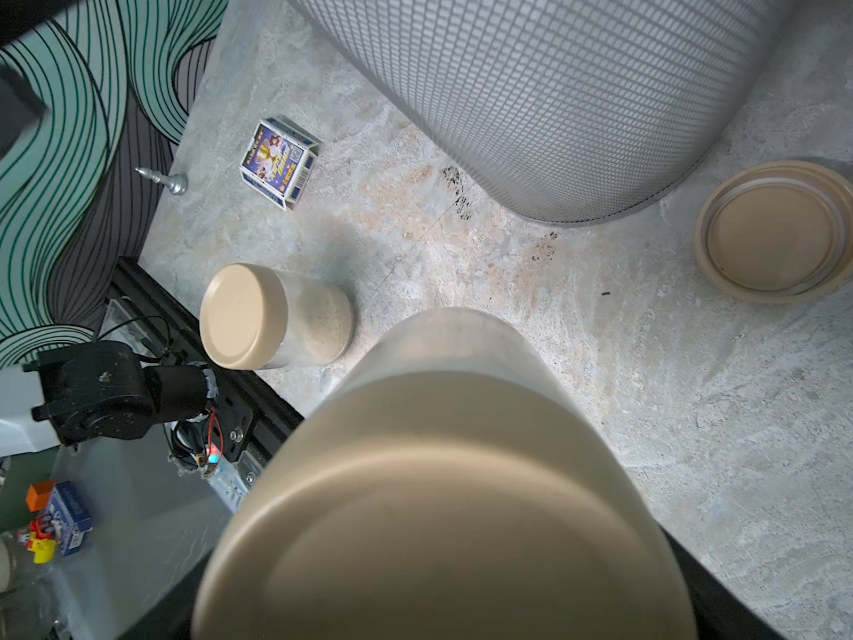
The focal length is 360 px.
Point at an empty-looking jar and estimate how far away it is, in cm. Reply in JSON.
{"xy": [274, 318], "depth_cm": 28.6}
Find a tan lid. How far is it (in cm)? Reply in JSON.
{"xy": [242, 316], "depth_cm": 29.2}
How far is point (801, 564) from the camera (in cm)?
22.5
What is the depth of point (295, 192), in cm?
43.0
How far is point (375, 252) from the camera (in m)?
0.379
